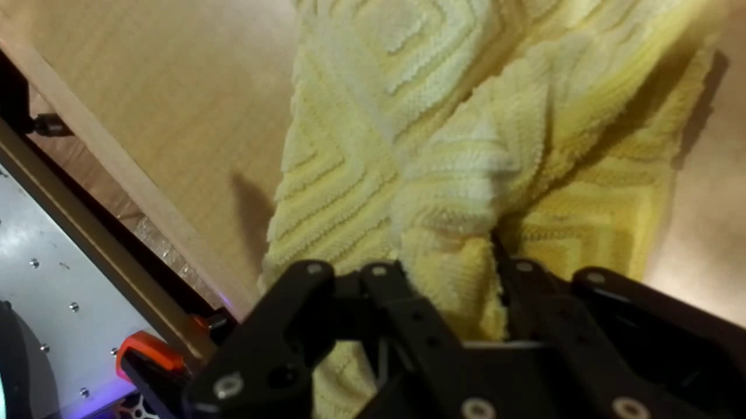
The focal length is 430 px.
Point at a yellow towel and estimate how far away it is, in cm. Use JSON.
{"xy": [491, 111], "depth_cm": 13.4}
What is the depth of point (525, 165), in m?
0.13
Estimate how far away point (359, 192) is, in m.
0.16
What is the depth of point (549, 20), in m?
0.14
